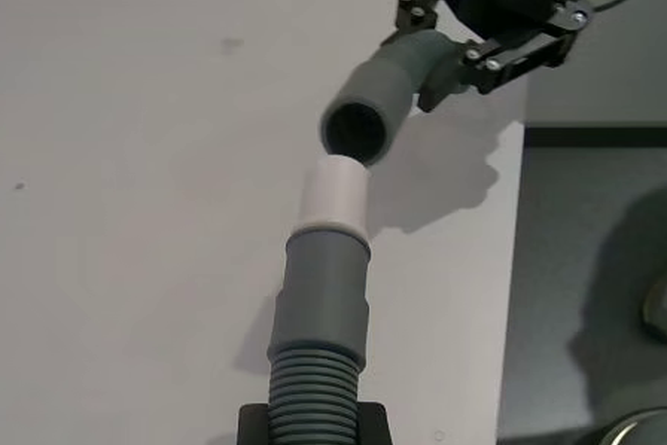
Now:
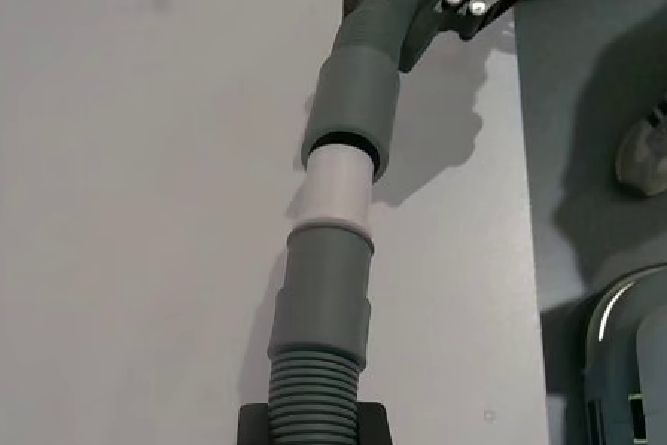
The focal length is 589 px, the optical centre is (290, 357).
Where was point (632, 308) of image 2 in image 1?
[638, 442]
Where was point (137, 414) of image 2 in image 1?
[114, 374]
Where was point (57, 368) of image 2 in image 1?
[54, 320]
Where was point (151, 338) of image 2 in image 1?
[144, 311]
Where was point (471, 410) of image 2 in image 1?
[422, 428]
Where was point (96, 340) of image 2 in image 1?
[95, 303]
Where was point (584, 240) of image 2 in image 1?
[603, 371]
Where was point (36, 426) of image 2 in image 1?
[21, 367]
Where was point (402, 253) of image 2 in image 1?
[387, 279]
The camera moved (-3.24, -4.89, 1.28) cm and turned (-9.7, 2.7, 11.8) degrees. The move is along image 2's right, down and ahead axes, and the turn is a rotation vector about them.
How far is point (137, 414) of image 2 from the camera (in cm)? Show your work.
In image 1: (114, 374)
Lens distortion: small
With the camera's turn undone = (114, 374) rotated by (9.7, -2.7, -11.8) degrees = (80, 313)
Shift in y = 313 - 414 = -101 px
Pixels from centre = 313 - 357 = -44 px
Depth = (focal length * move down - pixels from centre * move ahead) / shift = (589 * (-4.89) - (-44) * 1.28) / (-101) = (-2880.21 - (-56.32)) / (-101) = -2823.89 / (-101) = 28.0 cm
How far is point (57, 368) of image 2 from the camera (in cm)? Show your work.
In image 1: (54, 320)
Lens distortion: small
With the camera's turn undone = (54, 320) rotated by (9.7, -2.7, -11.8) degrees = (3, 271)
Shift in y = 271 - 368 = -97 px
Pixels from centre = 271 - 357 = -86 px
Depth = (focal length * move down - pixels from centre * move ahead) / shift = (589 * (-4.89) - (-86) * 1.28) / (-97) = (-2880.21 - (-110.08)) / (-97) = -2770.13 / (-97) = 28.6 cm
